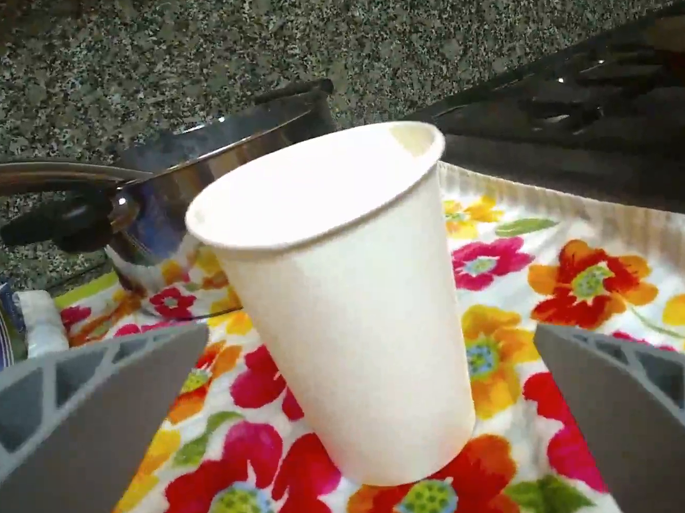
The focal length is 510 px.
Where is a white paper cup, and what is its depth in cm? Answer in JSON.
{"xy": [325, 233], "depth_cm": 11.9}
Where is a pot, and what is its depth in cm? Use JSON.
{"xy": [126, 207], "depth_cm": 28.8}
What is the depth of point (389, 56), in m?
0.641
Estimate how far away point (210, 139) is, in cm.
30.5
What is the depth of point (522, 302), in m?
0.240
